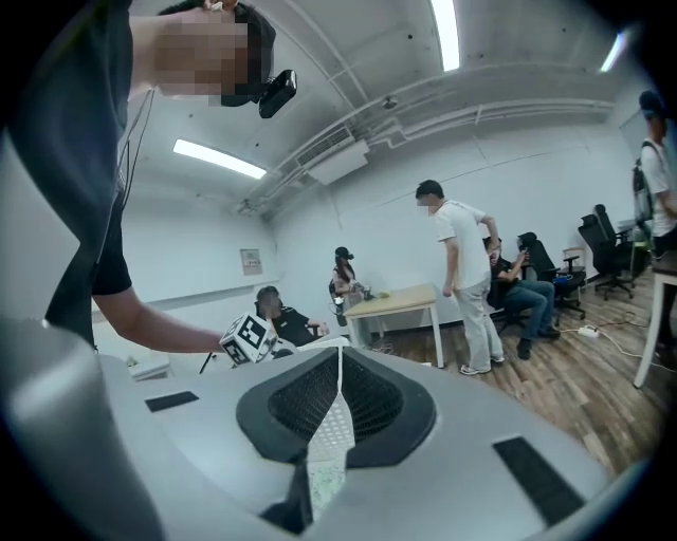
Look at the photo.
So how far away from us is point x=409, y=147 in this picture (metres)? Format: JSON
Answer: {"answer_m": 2.12}
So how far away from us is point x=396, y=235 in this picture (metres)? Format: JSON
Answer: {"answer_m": 2.40}
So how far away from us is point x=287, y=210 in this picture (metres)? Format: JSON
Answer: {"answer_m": 3.40}
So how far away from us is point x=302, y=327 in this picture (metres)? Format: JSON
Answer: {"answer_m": 1.63}
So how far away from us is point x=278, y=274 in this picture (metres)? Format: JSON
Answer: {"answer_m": 3.65}
